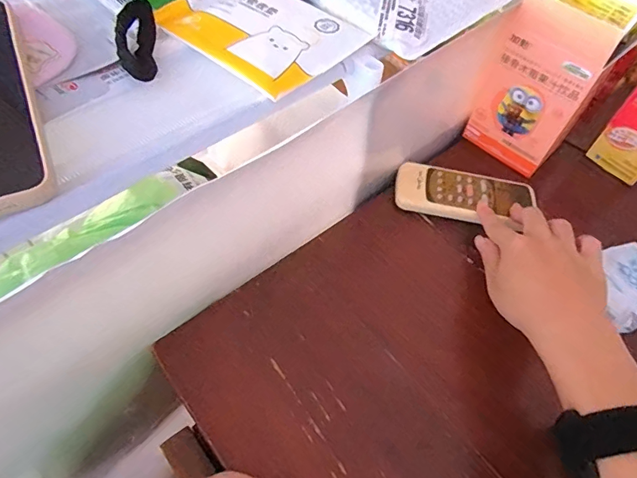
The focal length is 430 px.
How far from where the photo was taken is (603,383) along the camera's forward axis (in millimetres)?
235

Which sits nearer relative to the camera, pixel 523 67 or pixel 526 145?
pixel 523 67

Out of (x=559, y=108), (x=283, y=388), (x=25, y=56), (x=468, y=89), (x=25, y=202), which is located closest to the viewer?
(x=25, y=202)

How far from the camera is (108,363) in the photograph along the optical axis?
11.76 inches

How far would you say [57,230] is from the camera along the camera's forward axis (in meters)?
0.218

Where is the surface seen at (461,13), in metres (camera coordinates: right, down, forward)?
(0.112, -0.176, 0.319)

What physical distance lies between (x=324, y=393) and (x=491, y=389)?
129 mm

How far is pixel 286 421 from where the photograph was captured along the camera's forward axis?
0.303 meters

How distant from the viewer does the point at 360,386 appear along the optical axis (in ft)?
1.038

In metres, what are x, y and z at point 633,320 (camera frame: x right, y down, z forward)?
(0.254, 0.064, 0.345)

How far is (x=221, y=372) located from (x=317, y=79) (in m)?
0.213

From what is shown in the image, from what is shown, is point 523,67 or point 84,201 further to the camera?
point 523,67

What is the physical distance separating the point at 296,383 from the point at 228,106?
7.73 inches

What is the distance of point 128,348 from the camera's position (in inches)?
11.97

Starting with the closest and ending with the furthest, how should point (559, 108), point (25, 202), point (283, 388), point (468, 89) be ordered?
1. point (25, 202)
2. point (283, 388)
3. point (559, 108)
4. point (468, 89)

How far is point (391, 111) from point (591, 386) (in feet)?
0.764

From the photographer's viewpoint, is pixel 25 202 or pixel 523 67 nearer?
pixel 25 202

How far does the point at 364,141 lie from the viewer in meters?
0.349

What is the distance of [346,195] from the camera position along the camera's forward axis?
386 millimetres

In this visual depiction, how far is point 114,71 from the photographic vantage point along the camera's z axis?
268mm

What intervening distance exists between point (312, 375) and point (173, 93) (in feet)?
0.703

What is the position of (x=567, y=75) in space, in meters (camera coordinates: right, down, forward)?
(0.214, -0.141, 0.352)

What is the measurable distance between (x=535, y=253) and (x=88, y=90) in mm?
315
